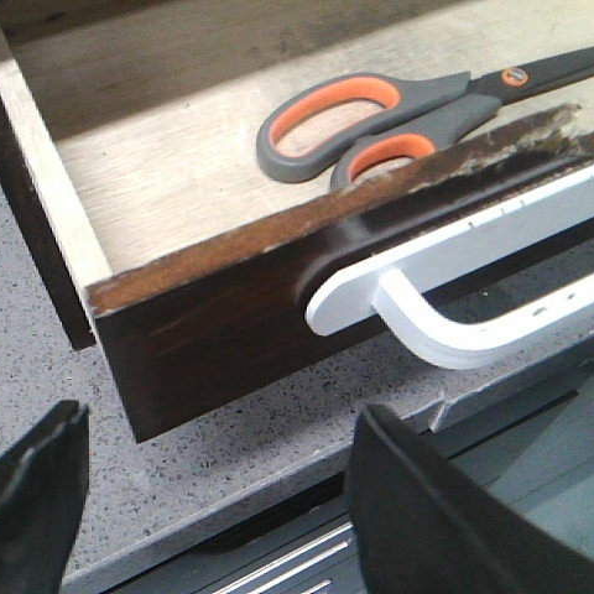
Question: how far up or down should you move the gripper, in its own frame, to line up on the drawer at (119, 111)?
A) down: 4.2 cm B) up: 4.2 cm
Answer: B

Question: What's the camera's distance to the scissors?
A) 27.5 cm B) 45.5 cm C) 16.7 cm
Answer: A

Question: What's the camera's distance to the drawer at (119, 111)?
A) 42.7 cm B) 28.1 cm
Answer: B

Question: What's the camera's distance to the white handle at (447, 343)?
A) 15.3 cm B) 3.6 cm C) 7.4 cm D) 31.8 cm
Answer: A

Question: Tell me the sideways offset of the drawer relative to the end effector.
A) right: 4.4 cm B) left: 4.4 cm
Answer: B

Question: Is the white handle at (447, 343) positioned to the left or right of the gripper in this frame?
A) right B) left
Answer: A

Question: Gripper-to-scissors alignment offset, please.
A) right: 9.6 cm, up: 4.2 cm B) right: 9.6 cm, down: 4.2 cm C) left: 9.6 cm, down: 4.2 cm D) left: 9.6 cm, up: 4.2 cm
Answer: A

